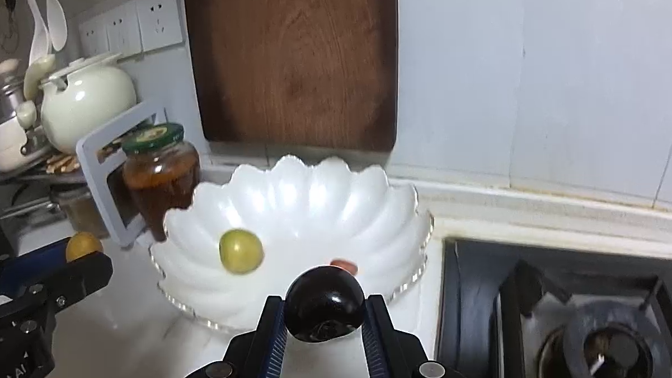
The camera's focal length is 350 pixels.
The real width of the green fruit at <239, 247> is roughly 0.05 metres.
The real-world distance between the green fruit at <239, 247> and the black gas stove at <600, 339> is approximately 0.35 metres.
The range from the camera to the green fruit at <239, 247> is 0.35 metres.
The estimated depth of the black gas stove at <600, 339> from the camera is 0.20 metres.
